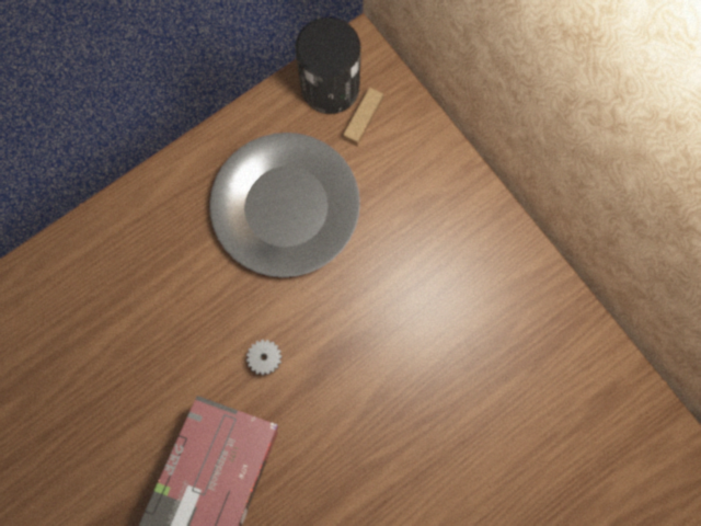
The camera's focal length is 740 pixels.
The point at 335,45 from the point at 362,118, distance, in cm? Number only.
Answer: 10.7
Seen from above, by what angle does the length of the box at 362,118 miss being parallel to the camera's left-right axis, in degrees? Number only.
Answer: 63
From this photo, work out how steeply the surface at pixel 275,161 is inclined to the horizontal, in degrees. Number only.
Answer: 23
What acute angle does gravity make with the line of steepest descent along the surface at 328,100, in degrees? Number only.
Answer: 0
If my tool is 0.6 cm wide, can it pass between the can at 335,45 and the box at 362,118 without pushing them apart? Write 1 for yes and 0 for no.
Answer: 1
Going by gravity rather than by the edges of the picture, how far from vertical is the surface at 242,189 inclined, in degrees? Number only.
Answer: 67
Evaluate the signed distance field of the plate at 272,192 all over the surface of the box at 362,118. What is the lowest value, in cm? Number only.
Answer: 2.1
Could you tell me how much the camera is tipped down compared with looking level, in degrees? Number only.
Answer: 78
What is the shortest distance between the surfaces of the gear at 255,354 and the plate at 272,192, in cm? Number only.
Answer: 7.5
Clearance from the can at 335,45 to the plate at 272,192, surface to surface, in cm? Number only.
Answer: 3.7
